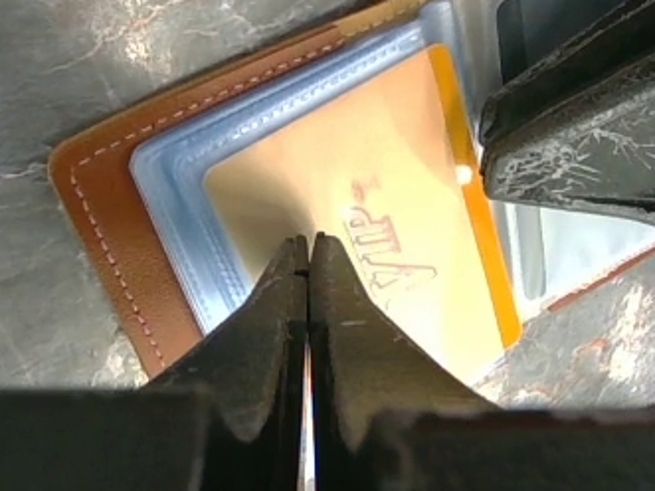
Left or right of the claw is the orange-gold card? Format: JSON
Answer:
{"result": "right"}
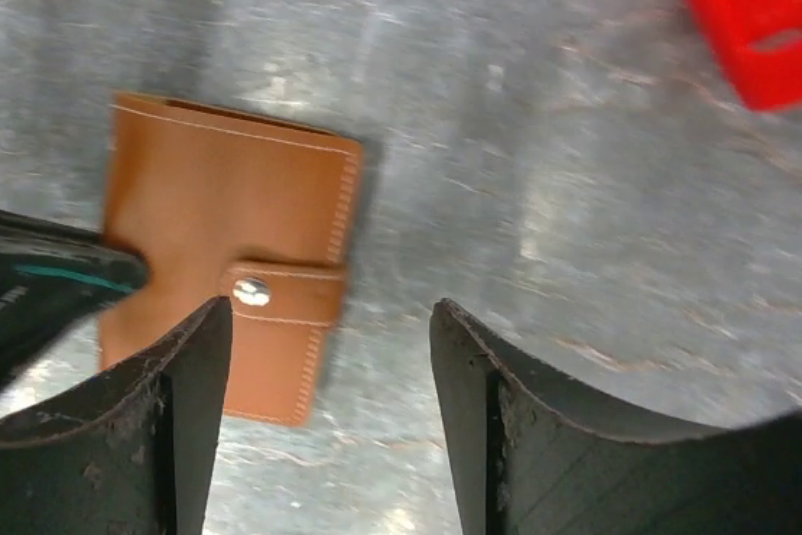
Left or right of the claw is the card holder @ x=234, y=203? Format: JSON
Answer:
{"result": "left"}
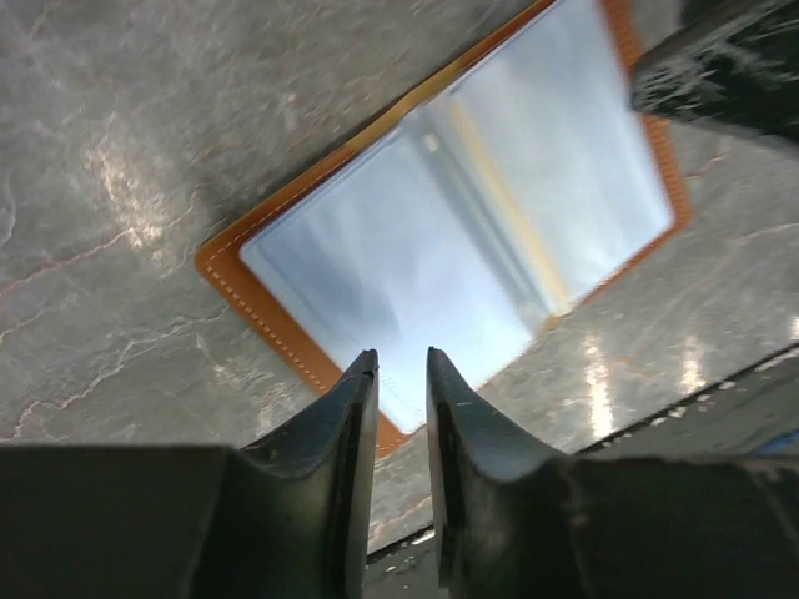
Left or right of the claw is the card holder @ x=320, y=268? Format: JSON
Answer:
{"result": "left"}
